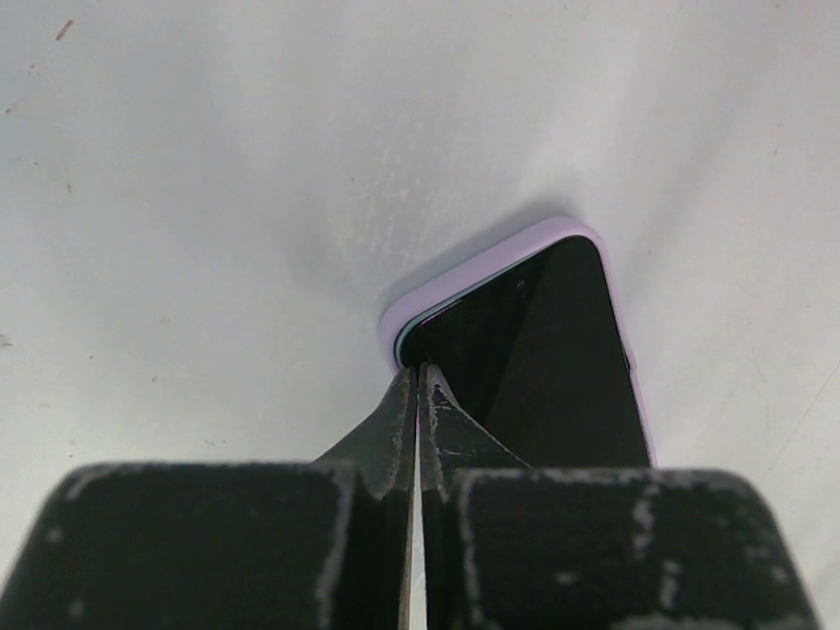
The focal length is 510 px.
fingertip plane to the phone (inches): 0.6
the phone lateral side relative to the gripper: right
the thin lilac case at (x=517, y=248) horizontal side vs hand: right
the thin lilac case camera range (inches): 5.9
